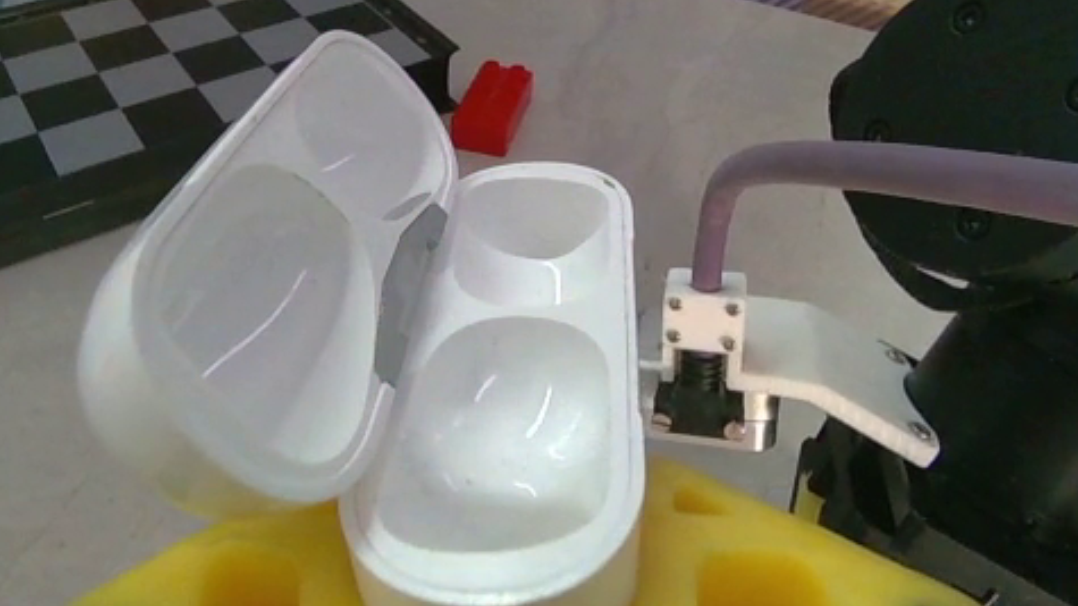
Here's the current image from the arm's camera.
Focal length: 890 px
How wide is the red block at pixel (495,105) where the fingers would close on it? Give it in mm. around 36 mm
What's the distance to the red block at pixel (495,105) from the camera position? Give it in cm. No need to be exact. around 50 cm
